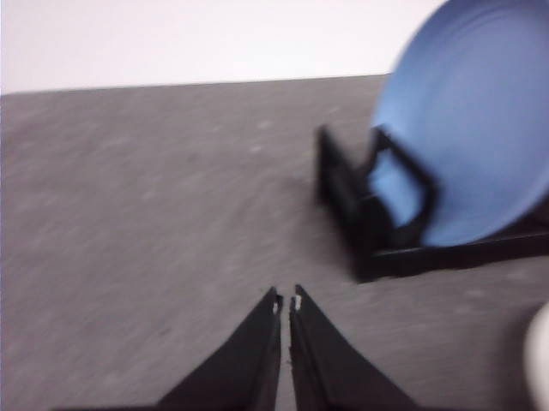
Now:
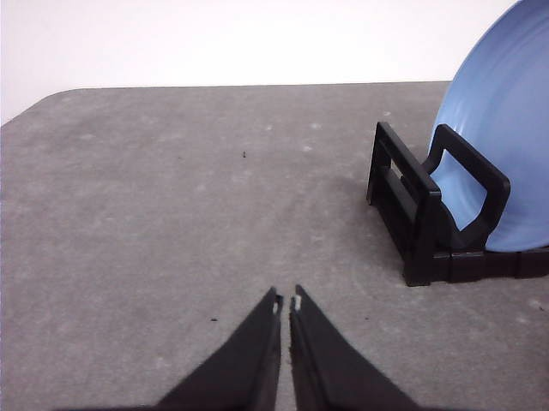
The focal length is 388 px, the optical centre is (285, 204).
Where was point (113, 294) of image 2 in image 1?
[60, 313]
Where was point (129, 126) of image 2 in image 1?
[70, 131]
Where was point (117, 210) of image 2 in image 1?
[61, 222]
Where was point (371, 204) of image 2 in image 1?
[319, 203]
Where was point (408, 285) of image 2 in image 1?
[356, 282]
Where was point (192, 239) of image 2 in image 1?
[142, 249]
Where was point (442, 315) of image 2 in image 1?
[386, 308]
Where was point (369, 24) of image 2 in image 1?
[313, 22]
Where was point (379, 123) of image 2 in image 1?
[322, 126]
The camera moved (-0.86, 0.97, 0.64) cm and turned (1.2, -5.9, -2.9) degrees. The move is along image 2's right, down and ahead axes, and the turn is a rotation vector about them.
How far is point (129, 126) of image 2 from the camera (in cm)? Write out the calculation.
Match in image 1: (70, 131)
Lens distortion: small
Without the rotation = (70, 131) rotated by (-1.2, 5.9, 2.9) degrees = (124, 133)
Parallax in y = 133 - 126 = 7 px, too small to triangulate
Estimated depth ~ 55.2 cm
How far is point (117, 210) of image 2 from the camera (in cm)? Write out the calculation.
Match in image 1: (61, 222)
Lens distortion: small
Without the rotation = (61, 222) rotated by (-1.2, 5.9, 2.9) degrees = (110, 219)
Parallax in y = 219 - 210 = 9 px, too small to triangulate
Estimated depth ~ 37.1 cm
